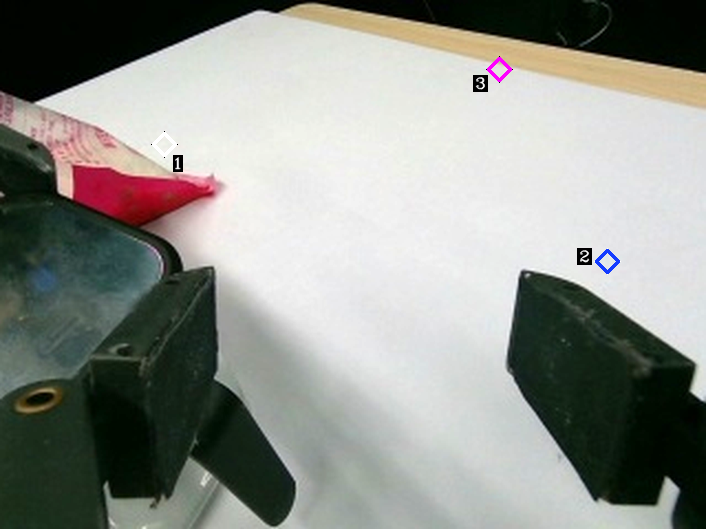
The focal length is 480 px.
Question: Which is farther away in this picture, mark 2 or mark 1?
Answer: Mark 1.

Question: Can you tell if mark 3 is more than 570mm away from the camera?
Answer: No.

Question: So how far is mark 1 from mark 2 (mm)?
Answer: 319mm.

